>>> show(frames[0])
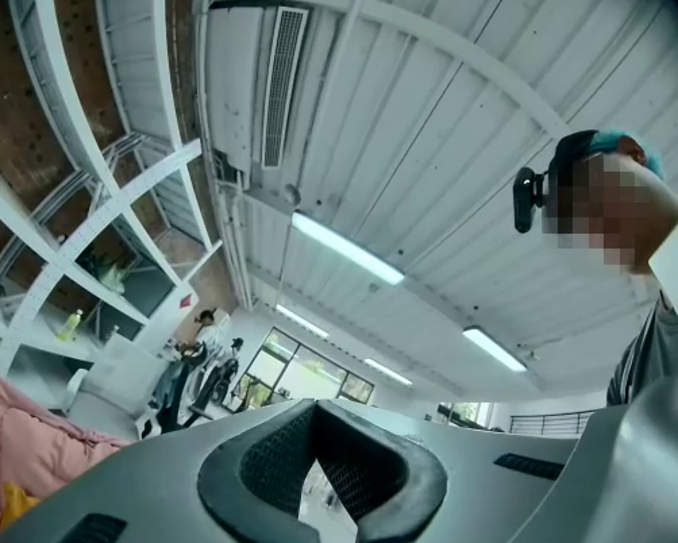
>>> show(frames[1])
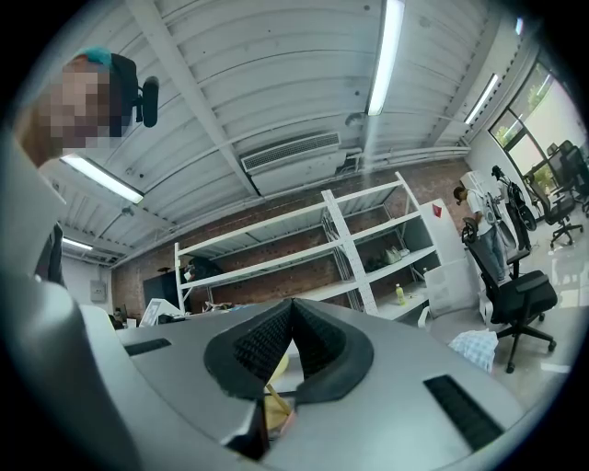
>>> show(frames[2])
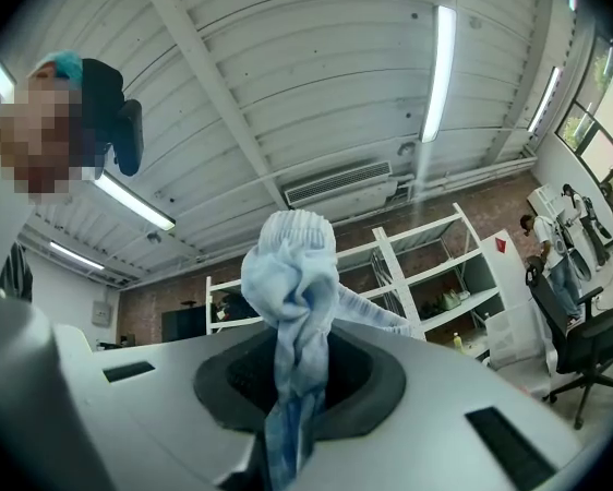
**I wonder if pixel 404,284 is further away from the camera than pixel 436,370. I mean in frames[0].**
No

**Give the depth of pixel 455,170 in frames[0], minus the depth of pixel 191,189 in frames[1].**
-0.48 metres

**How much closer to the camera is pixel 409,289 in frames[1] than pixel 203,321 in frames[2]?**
0.46 metres

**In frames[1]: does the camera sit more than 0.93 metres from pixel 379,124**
Yes

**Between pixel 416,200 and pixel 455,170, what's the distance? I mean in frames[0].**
0.43 metres

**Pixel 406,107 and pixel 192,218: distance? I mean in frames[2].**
3.17 metres

